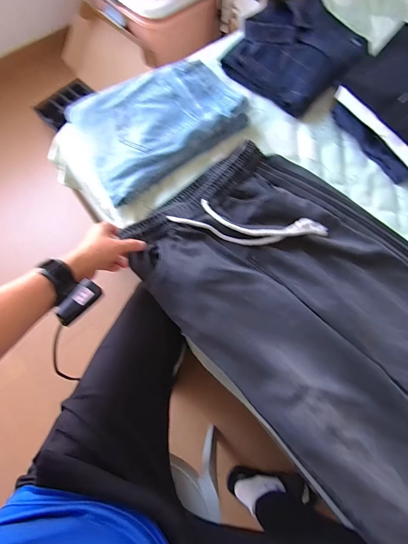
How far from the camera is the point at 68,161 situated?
73.5cm

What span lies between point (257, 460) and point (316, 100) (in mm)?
1031

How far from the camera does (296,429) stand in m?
0.51

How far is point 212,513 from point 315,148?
0.77 metres

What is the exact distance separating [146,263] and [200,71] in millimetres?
479

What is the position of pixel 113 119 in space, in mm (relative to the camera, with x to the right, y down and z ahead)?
(-200, -336, 652)

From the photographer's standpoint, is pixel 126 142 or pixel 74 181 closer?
pixel 126 142

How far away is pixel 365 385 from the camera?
0.51m

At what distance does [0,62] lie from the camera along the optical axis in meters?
1.39

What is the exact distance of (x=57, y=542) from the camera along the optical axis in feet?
1.12

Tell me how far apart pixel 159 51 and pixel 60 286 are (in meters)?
1.08

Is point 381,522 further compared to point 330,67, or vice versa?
point 330,67

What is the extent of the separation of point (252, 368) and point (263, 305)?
0.366 feet

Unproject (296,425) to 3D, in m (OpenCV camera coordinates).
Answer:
(0.153, 0.251, 0.508)

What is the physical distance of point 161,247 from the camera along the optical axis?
1.916ft

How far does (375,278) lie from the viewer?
1.914 feet

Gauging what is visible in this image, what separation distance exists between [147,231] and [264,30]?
574 mm

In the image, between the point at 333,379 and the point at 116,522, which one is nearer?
the point at 116,522

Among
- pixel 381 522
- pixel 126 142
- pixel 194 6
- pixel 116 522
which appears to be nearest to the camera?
pixel 116 522

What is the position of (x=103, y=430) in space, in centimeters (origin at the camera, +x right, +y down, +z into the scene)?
(-16.0, 25.1, 48.9)

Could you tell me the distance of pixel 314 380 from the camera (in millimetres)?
510

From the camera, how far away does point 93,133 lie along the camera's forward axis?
2.118 feet

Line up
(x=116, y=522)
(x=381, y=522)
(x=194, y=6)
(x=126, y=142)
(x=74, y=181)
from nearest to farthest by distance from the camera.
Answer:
1. (x=116, y=522)
2. (x=381, y=522)
3. (x=126, y=142)
4. (x=74, y=181)
5. (x=194, y=6)
